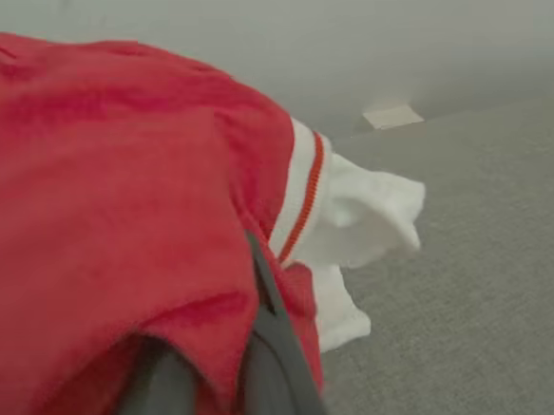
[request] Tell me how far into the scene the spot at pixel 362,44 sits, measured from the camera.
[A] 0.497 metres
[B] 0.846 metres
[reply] [A] 0.497 metres
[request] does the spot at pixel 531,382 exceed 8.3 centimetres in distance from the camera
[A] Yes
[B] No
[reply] [A] Yes
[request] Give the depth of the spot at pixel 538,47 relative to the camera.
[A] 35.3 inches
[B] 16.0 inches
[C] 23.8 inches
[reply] [C] 23.8 inches
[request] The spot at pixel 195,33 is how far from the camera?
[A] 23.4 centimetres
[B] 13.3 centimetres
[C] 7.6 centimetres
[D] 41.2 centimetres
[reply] [D] 41.2 centimetres
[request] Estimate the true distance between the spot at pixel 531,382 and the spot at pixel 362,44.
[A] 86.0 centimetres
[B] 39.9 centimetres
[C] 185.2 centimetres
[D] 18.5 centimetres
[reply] [B] 39.9 centimetres
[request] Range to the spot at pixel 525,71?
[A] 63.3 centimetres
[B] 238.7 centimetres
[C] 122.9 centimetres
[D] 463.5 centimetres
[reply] [A] 63.3 centimetres
